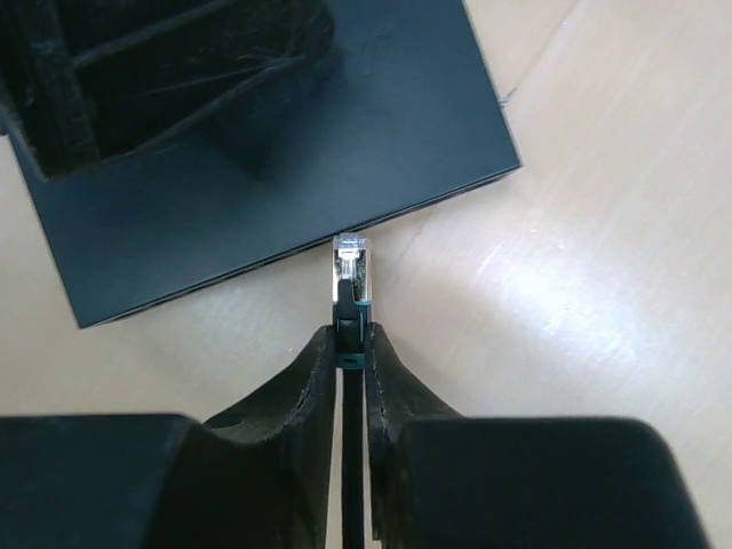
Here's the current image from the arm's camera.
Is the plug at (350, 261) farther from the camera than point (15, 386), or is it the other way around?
point (15, 386)
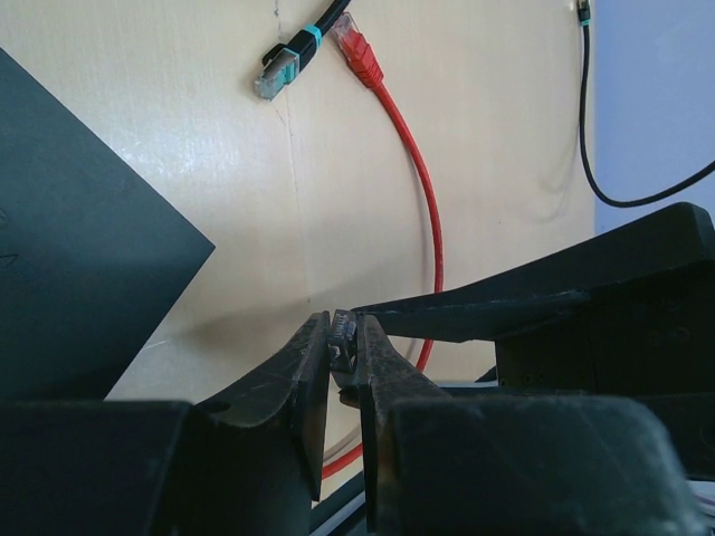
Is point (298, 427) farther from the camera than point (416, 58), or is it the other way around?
point (416, 58)
